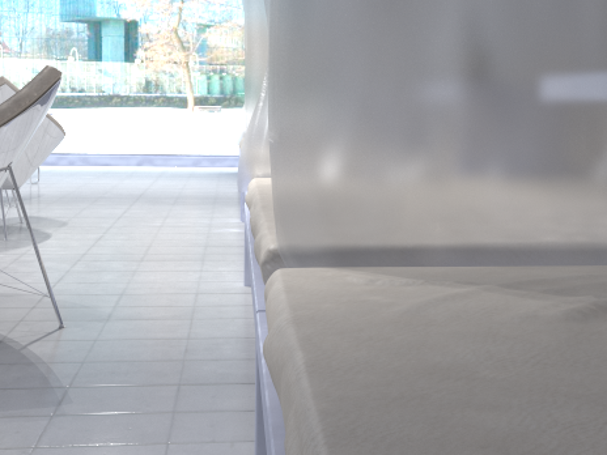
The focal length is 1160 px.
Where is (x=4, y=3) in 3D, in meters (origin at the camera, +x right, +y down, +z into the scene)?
(-3.21, -2.44, 12.90)

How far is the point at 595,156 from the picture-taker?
2.07 metres

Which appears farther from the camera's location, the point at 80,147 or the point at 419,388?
the point at 80,147

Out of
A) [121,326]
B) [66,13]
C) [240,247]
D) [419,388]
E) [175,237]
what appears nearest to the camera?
[419,388]

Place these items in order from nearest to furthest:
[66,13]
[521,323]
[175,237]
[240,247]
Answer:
[521,323] < [240,247] < [175,237] < [66,13]

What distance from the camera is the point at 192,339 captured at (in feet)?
10.9

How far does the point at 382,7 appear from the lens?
6.67 feet

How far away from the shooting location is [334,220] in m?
2.01

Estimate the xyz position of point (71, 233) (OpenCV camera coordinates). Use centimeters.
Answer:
(-113, 3, 586)

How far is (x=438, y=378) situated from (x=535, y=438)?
215mm

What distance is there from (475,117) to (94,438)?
0.99 m

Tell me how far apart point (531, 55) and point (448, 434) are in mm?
1213

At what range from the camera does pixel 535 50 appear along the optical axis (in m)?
2.03

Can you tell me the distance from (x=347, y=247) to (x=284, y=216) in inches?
4.8

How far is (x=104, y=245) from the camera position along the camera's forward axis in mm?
5403

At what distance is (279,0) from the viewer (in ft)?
6.62

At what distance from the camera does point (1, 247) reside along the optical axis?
5.29 m

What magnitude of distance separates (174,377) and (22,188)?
19.8 ft

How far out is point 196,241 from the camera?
18.3ft

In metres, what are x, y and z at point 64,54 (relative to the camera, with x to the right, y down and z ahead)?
(-2.59, -1.90, 12.99)

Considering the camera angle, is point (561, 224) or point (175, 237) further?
point (175, 237)

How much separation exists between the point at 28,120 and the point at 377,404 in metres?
2.48

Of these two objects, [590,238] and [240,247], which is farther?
[240,247]
